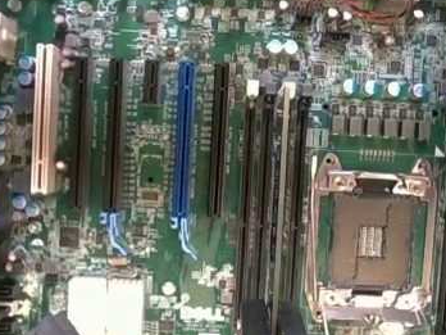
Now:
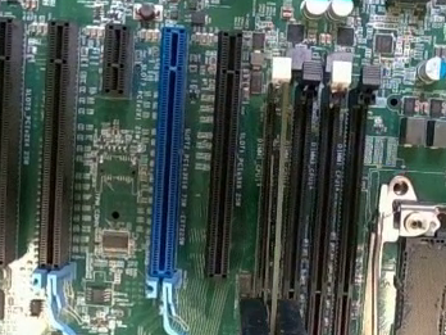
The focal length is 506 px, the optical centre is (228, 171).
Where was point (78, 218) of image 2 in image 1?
[127, 181]
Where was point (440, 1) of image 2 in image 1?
[354, 43]
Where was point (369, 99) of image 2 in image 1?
[308, 105]
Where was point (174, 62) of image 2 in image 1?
[187, 83]
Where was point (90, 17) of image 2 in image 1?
[134, 55]
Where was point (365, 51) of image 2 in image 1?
[307, 75]
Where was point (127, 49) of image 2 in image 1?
[158, 75]
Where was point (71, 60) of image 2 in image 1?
[123, 82]
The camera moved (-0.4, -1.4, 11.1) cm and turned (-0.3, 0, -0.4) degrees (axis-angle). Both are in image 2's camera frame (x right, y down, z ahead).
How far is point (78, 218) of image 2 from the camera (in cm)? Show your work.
In image 1: (127, 181)
Lens distortion: small
Corrected for the turn = (127, 181) rotated by (0.3, 0, 0.4) degrees = (127, 178)
Shift in x = 127 − 78 = 49 px
Pixels from centre = 127 − 228 = -101 px
Depth = (focal length × move right − pixels from centre × move ahead) / shift = (506 × (-0.4) − (-101) × 11.1) / 49 = (-202.4 − (-1121.1)) / 49 = 918.7 / 49 = 18.7 cm
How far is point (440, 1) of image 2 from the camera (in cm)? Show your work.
In image 1: (354, 43)
Lens distortion: small
Corrected for the turn = (354, 43) rotated by (0.3, 0, 0.4) degrees = (355, 41)
Shift in x = 355 − 440 = -85 px
Pixels from centre = 355 − 228 = 127 px
Depth = (focal length × move right − pixels from centre × move ahead) / shift = (506 × (-0.4) − 127 × 11.1) / (-85) = (-202.4 − 1409.7) / (-85) = -1612.1 / (-85) = 19.0 cm
